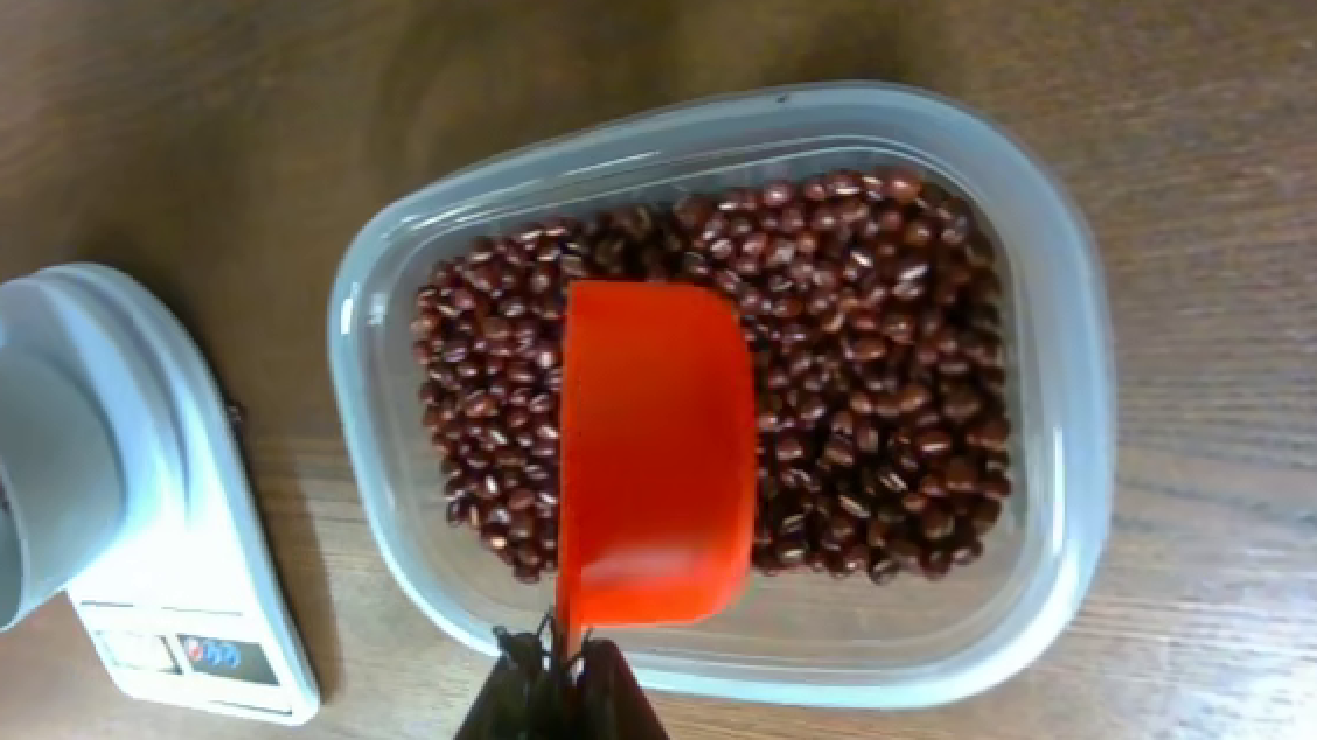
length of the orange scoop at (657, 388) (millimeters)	50
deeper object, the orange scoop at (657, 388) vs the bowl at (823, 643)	bowl
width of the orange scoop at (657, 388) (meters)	0.027
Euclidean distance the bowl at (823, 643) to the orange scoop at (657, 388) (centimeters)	8.6
